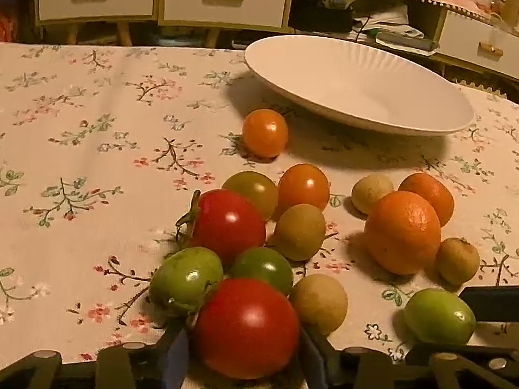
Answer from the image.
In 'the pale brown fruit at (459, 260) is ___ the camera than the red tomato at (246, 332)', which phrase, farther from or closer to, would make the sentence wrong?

closer to

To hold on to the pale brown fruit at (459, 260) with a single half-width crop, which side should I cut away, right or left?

left

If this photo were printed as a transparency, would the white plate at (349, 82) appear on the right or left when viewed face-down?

left

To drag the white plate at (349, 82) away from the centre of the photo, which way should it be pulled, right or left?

right

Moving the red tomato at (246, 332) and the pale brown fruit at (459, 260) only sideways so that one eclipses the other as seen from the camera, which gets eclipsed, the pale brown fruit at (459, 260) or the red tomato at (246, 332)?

the pale brown fruit

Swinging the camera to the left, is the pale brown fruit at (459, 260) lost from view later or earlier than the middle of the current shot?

earlier

